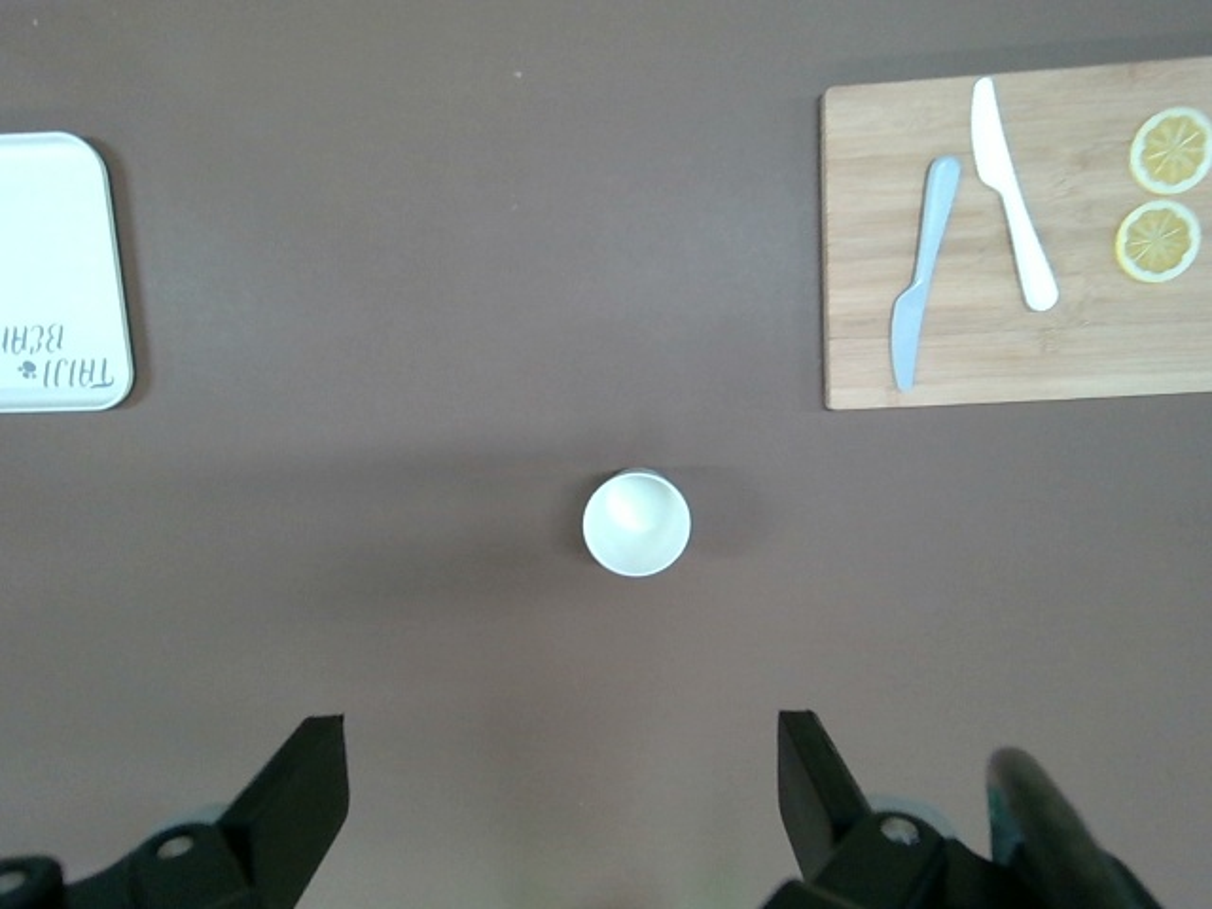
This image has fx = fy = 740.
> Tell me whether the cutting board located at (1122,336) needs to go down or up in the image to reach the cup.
Down.
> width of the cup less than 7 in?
Yes.
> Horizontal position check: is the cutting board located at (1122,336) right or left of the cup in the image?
Right.
